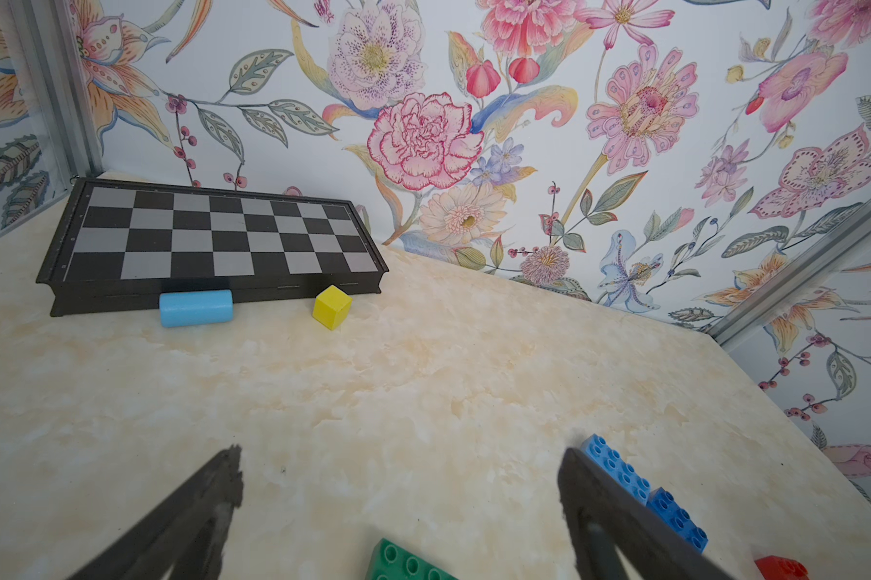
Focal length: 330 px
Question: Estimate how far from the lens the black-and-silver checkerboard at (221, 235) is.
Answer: 357 millimeters

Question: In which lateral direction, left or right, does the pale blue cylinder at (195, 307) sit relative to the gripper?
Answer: left

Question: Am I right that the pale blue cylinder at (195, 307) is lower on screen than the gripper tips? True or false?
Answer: false

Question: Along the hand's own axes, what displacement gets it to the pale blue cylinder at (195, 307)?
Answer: left 187 millimeters, then down 64 millimeters, then forward 194 millimeters

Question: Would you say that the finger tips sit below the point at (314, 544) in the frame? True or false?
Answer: false

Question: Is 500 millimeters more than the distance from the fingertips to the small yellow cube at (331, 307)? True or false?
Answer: true

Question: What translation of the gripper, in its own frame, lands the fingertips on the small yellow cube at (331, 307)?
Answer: left 74 millimeters, then down 89 millimeters, then forward 237 millimeters

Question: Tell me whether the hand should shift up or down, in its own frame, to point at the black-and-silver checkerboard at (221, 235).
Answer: down

